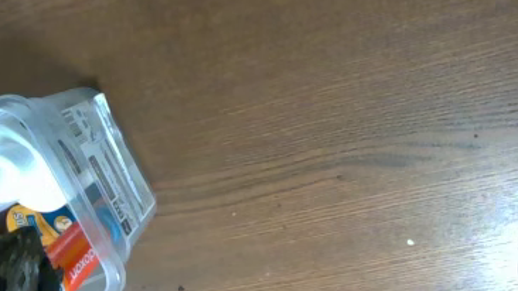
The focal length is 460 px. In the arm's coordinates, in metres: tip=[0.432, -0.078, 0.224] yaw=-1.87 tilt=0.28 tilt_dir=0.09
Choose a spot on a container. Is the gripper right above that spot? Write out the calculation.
Container: pixel (29, 150)
Where the gripper would land: (302, 81)
Error right in the picture ≈ -0.143 m
Error up in the picture ≈ -0.026 m
Picture right, in the arm's axes = (cos(yaw), sin(yaw)) = (cos(-1.87), sin(-1.87)) = (-0.295, -0.956)
Picture up, in the arm's axes = (-sin(yaw), cos(yaw)) = (0.956, -0.295)
Move = error right × picture right + error up × picture up = -0.143 × (-0.295, -0.956) + (-0.026) × (0.956, -0.295) = (0.017, 0.144) m
New position = tip + move = (0.432, -0.078) + (0.017, 0.144) = (0.449, 0.066) m
Length of the move = √(0.017² + 0.144²) = 0.145 m
Lined up (within 0.02 m)? 0.145 ≥ 0.02, so no
